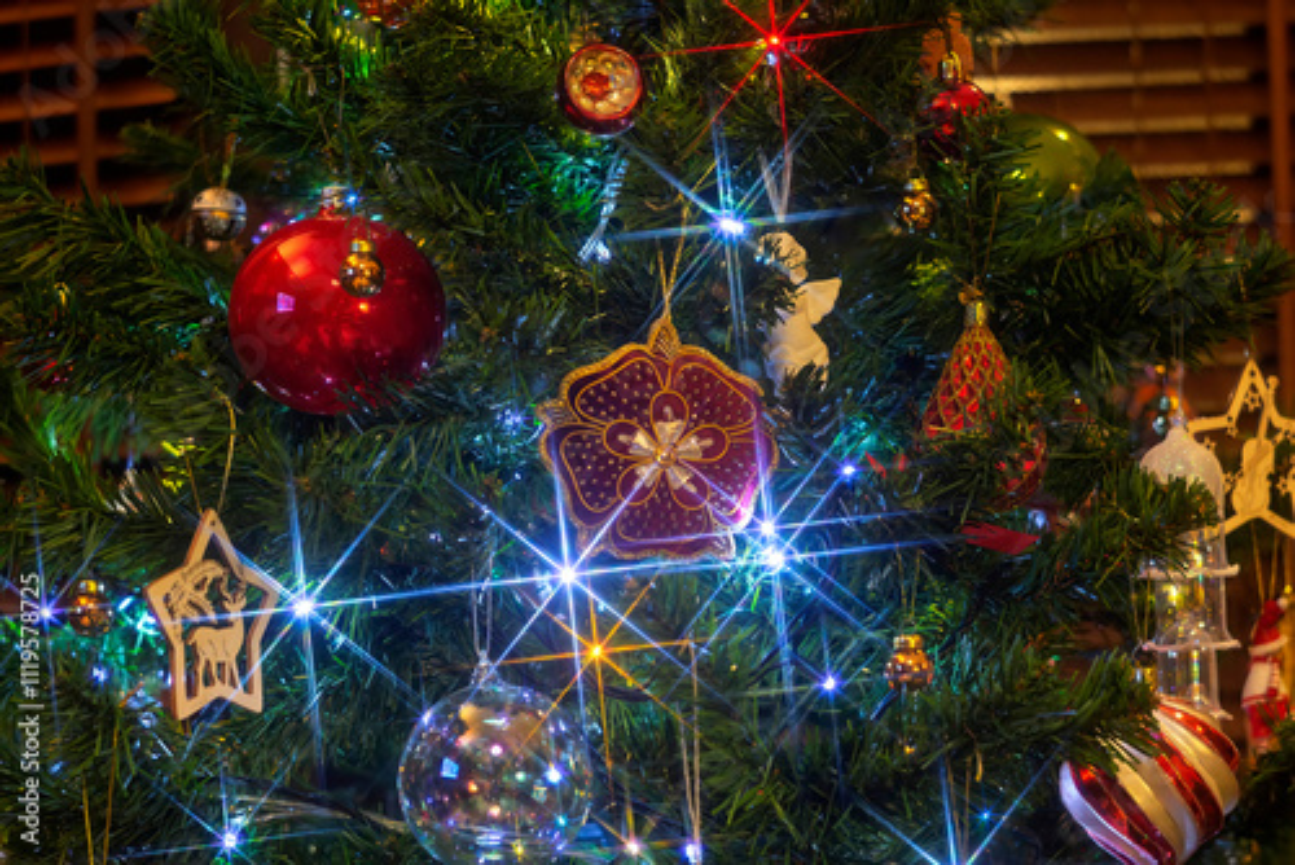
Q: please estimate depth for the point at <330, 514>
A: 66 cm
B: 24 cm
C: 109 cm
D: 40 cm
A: A
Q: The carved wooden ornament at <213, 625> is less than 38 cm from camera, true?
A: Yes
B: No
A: B
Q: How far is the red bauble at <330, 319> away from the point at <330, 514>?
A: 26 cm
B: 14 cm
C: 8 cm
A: C
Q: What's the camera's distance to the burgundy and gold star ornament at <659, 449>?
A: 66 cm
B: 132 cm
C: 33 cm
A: A
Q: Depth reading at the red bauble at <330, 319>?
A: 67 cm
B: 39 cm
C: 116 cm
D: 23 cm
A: A
